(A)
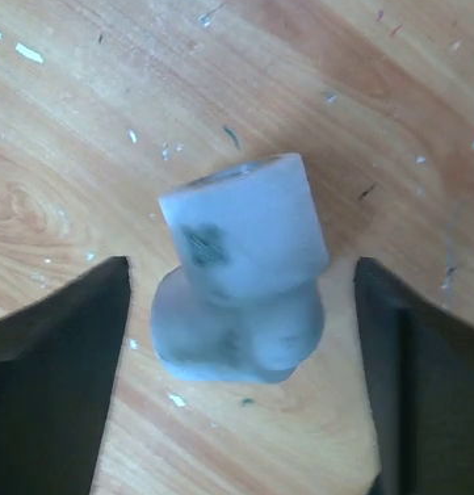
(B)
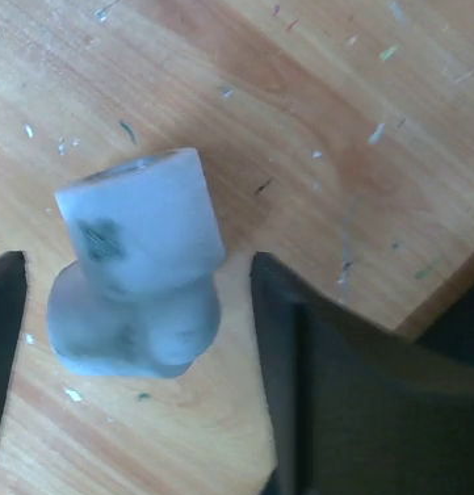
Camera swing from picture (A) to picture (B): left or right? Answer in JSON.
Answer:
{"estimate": "right"}
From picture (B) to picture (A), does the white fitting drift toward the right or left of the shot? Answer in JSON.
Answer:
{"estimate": "right"}
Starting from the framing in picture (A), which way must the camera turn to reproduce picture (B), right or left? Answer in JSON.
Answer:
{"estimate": "right"}
